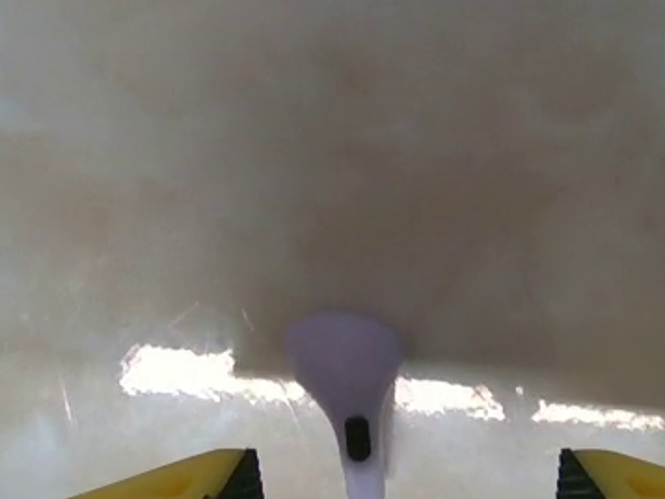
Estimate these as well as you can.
I want to know how far the surface at [64, 408] is from the pale lilac earbud near [349, 403]. Answer in millimetres. Answer in JSON.
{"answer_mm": 47}
I want to know how far the surface at [170, 388] is from the surface at [466, 364]. Answer in millimetres. Answer in JSON.
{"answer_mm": 46}
I want to know how far the surface at [651, 429] is from the surface at [250, 28]. Answer in millimetres. Answer in JSON.
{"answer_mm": 80}
I want to know how far the surface at [256, 194] is from the surface at [405, 455]. Answer in millimetres. Answer in JSON.
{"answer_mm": 46}
What's the z-distance of the pale lilac earbud near [349, 403] from the camera in millimetres? Answer in JSON.
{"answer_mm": 108}
How far away from the viewer does the surface at [651, 429] sit in millimetres? Answer in JSON.
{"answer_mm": 104}
